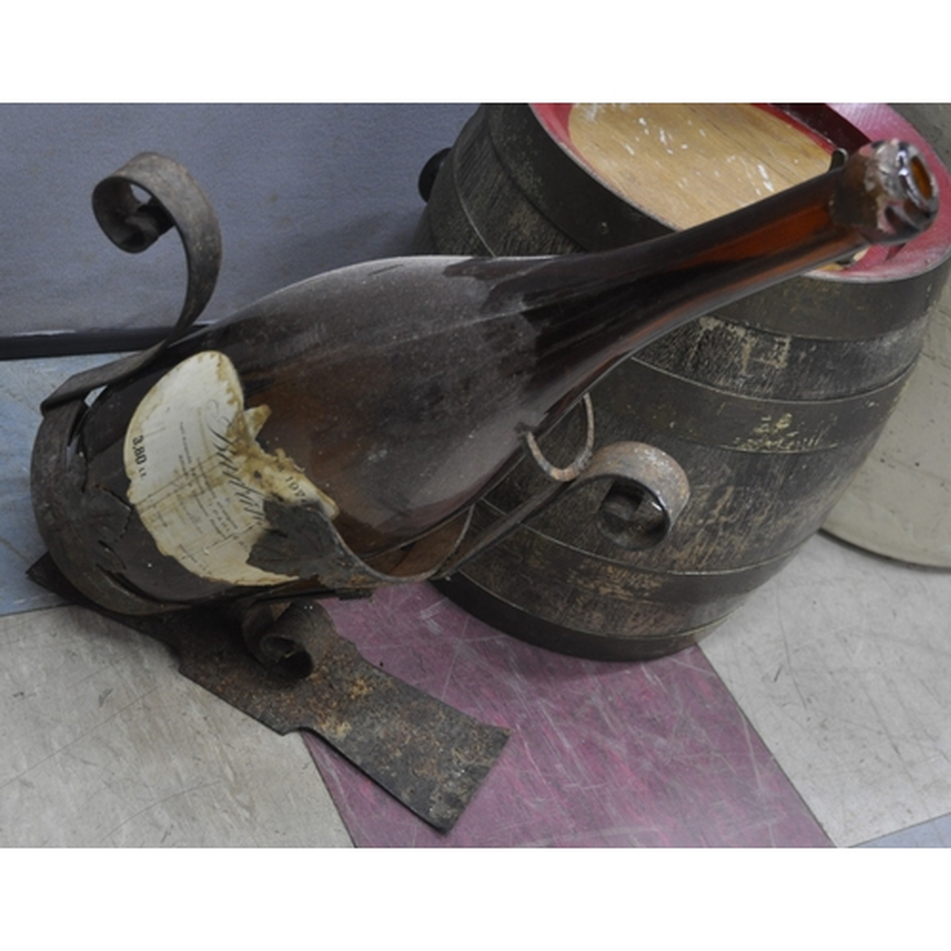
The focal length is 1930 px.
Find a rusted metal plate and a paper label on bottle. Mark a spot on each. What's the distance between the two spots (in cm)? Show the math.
Rusted metal plate: pixel (328, 700), depth ~ 124.9 cm
Paper label on bottle: pixel (208, 472), depth ~ 105.7 cm
Difference across the image ~ 15.6 cm
Depth difference = 124.9 - 105.7 = 19.2 cm
Distance = sqrt(difference across the image**2 + depth difference**2) = sqrt(15.6**2 + 19.2**2) = 24.7 cm
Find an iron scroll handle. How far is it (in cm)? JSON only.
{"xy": [139, 236], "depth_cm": 108.1}
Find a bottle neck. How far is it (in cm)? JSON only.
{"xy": [719, 257], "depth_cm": 96.5}
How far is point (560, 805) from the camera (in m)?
1.26
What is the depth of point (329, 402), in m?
1.04
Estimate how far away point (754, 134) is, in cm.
129.8
